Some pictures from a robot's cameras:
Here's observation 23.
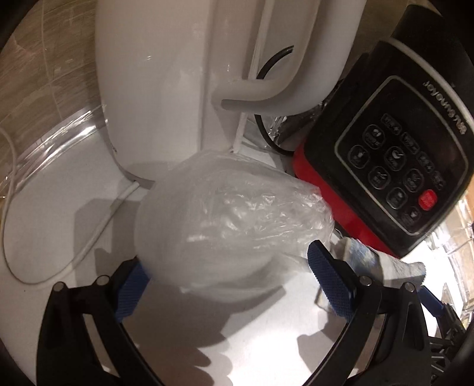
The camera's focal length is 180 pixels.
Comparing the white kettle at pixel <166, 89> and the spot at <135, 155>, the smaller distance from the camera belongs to the white kettle at pixel <166, 89>.
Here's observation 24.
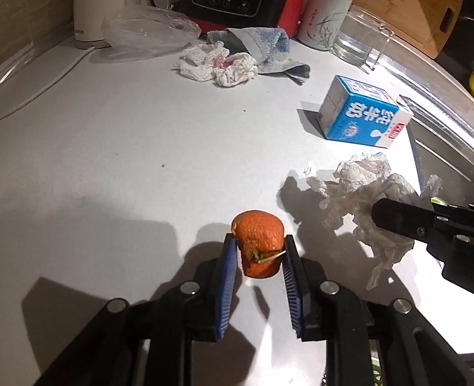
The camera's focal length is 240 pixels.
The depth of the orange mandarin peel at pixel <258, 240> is 0.111 m.
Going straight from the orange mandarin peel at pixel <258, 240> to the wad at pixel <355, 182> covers 0.085 m.
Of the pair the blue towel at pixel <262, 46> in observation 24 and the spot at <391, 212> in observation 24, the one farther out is the blue towel at pixel <262, 46> in observation 24.
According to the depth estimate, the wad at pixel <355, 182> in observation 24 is 0.149 m from the camera.
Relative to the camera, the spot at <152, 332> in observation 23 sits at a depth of 0.095 m.
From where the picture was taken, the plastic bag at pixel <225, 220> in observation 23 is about 0.094 m away.
